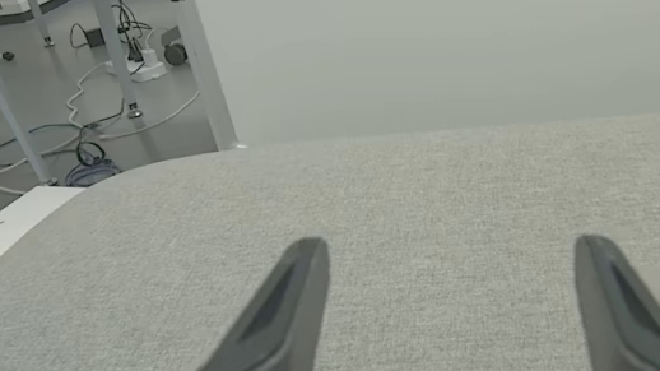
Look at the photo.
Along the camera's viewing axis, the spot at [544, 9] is 0.638 m out.
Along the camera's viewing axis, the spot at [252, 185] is 0.449 m out.
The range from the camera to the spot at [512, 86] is 0.691 m.
